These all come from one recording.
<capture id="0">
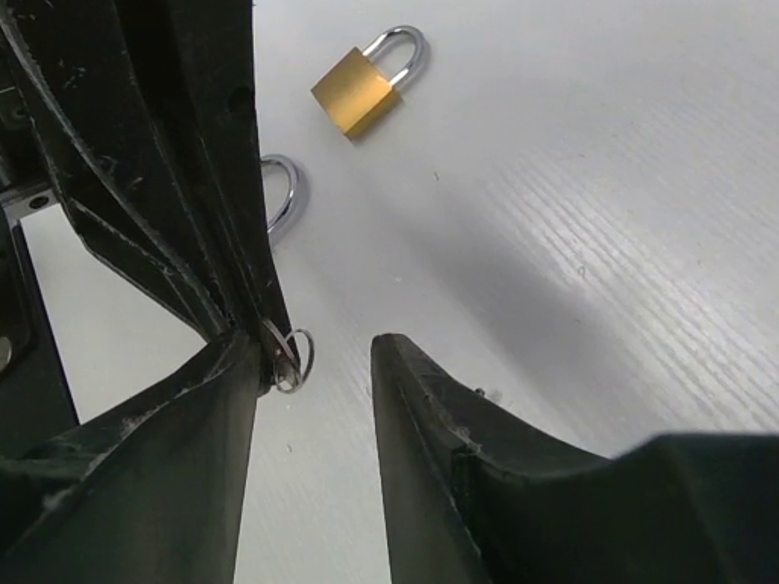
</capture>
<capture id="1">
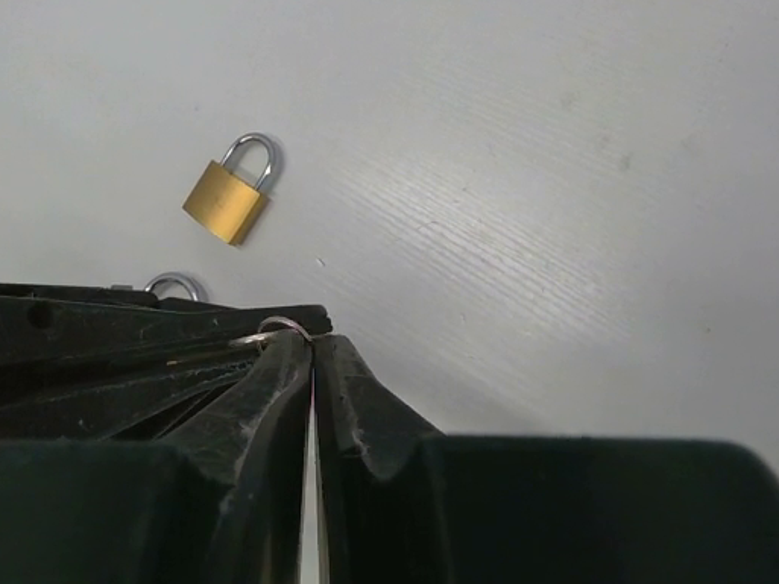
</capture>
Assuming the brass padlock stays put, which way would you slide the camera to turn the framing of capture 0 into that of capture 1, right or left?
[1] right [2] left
1
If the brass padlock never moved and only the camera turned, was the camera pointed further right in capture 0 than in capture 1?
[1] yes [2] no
2
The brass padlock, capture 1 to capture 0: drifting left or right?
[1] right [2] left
1
